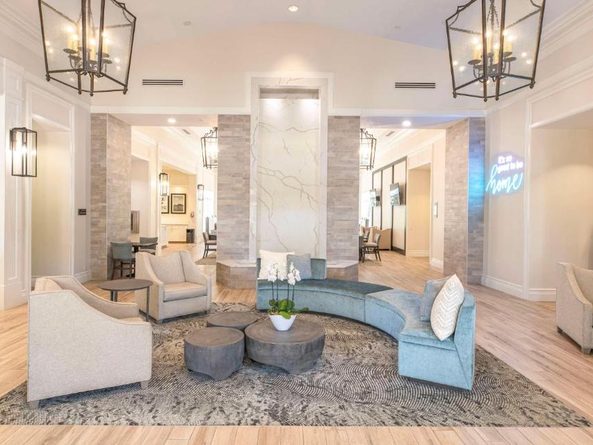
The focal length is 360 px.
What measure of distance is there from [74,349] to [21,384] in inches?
31.1

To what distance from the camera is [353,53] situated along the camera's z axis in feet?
22.9

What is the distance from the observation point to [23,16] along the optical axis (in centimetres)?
488

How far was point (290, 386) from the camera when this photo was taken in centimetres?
296

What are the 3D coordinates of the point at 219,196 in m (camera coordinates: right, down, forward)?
(-1.50, -0.51, 6.87)

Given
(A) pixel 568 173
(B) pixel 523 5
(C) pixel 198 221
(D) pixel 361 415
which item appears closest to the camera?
(D) pixel 361 415

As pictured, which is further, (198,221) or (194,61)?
(198,221)

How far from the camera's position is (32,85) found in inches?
210

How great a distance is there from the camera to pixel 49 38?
9.95ft

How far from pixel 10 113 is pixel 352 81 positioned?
5697 millimetres

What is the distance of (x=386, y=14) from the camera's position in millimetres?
6085

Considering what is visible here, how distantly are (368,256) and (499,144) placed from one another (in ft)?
19.6

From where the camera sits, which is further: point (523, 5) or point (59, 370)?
point (523, 5)

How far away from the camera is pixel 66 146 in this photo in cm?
639

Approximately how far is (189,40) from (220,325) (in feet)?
19.0

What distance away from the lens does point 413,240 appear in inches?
464

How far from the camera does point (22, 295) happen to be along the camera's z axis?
5211mm

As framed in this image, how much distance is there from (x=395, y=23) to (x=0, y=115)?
6356mm

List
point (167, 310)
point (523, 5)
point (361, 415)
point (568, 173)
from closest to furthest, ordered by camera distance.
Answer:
point (361, 415) < point (523, 5) < point (167, 310) < point (568, 173)

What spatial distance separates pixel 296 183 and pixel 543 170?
424 centimetres

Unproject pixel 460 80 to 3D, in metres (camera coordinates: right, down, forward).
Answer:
(1.62, -1.41, 3.55)

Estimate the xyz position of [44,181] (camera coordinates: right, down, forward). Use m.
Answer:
(-4.58, -0.74, 6.38)

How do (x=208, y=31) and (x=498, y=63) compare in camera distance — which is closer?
(x=498, y=63)
